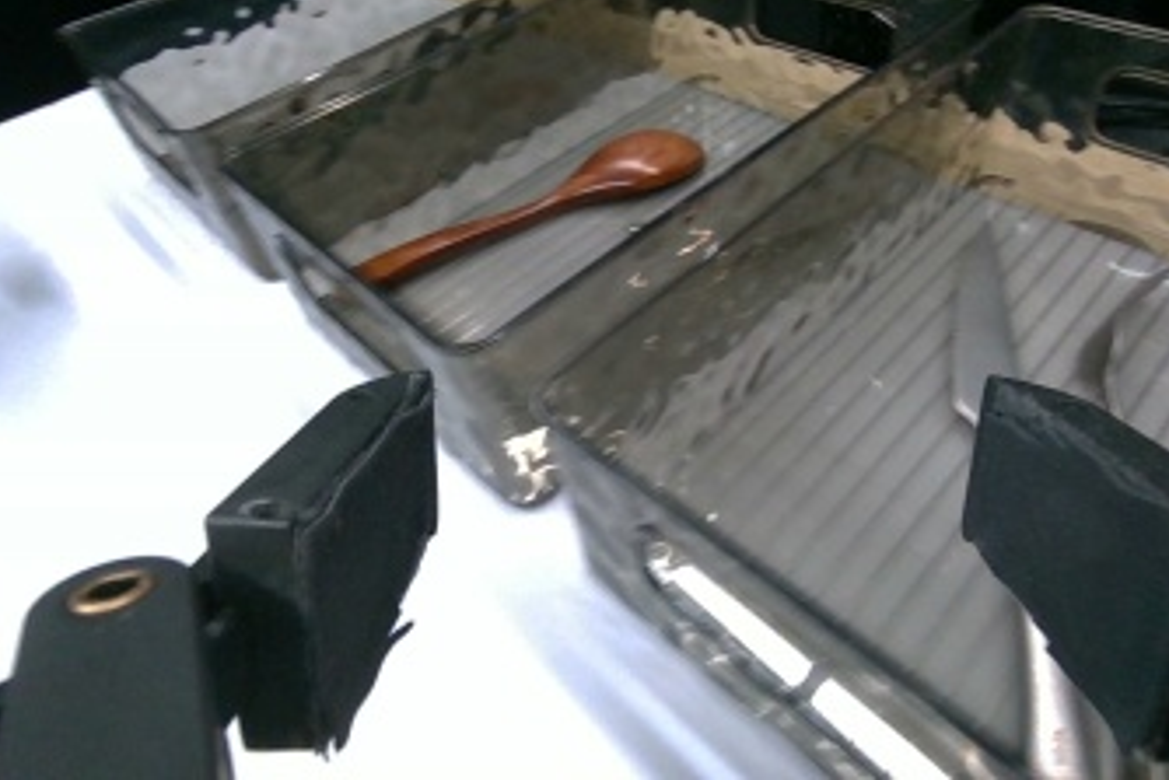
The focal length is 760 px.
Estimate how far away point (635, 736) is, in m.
0.19
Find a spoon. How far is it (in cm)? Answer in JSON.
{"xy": [645, 159], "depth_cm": 35.5}
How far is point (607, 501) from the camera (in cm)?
18.0
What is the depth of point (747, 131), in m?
0.38
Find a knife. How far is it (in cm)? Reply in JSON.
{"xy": [985, 355], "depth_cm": 26.6}
